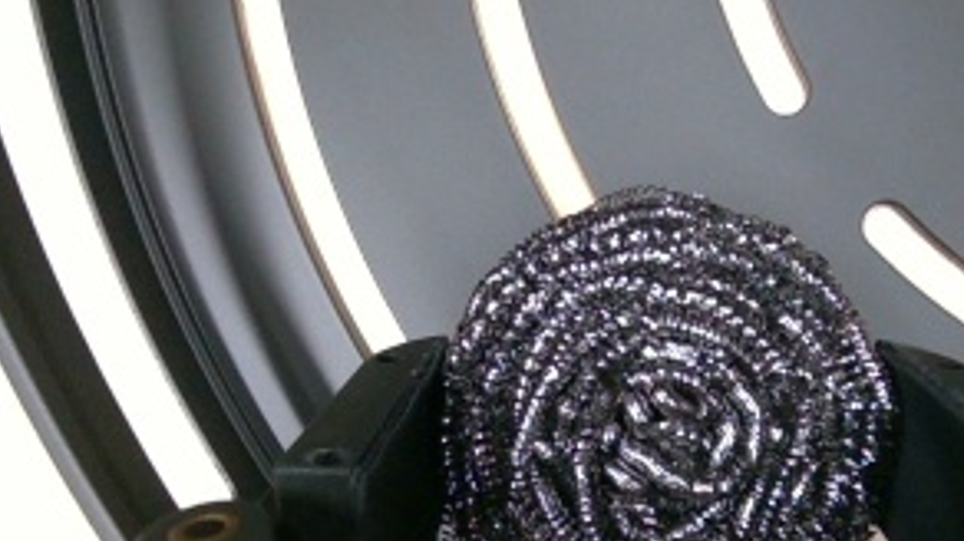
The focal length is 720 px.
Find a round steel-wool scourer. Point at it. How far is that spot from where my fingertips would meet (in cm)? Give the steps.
Where the fingertips would meet: at (643, 374), depth ≈ 11.2 cm
Round steel-wool scourer: at (671, 394), depth ≈ 7.5 cm
Ahead = object depth − fingertip depth = 7.5 − 11.2 = -3.7 cm
Right of the fingertips ≈ 0.0 cm
Down from the fingertips ≈ 0.0 cm
Total distance = √(ahead² + right² + down²) = √((-3.7)² + 0.0² + 0.0²) = 3.7 cm
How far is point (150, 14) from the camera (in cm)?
12.3
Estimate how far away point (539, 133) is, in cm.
12.4
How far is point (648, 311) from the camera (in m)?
0.08
